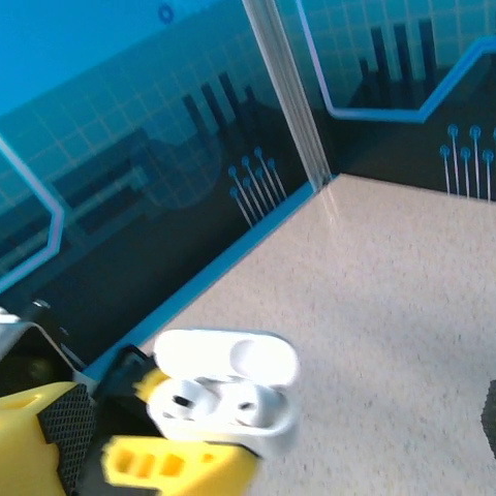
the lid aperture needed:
0.7 inches
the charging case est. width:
2.1 inches
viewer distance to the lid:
6.5 inches
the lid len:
2.4 inches
